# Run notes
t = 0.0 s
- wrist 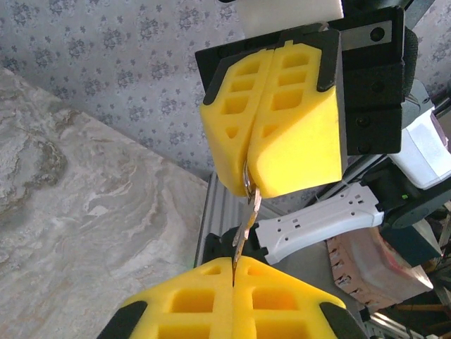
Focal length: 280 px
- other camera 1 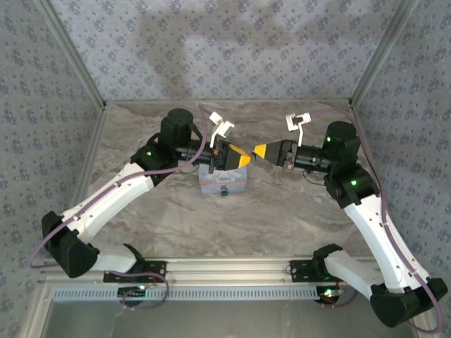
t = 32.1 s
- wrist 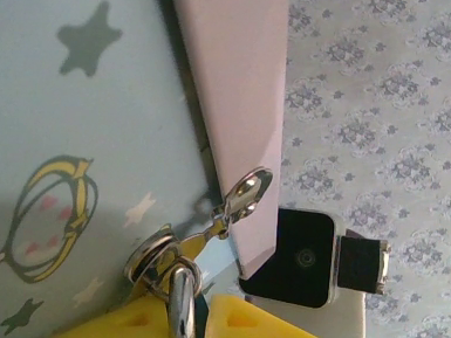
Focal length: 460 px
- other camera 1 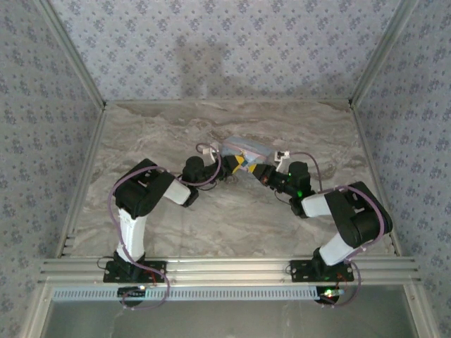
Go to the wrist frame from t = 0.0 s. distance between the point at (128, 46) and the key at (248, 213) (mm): 624
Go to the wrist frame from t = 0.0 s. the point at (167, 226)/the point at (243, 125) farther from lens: point at (167, 226)
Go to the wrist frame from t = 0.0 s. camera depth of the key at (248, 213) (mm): 90
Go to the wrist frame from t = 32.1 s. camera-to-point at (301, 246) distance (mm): 208
